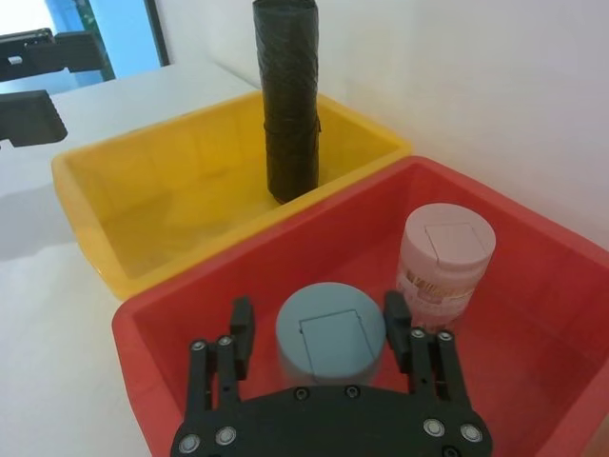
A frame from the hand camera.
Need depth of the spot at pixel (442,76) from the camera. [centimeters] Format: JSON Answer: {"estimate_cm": 30.3}
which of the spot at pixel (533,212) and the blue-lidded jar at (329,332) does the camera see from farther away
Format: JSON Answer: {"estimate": "spot at pixel (533,212)"}
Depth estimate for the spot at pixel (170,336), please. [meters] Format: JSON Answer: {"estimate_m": 0.209}
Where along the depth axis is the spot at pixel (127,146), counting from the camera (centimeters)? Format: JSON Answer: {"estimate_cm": 31.6}
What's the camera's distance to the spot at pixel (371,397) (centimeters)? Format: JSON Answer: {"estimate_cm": 11.0}
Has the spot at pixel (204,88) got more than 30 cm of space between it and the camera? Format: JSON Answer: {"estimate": true}
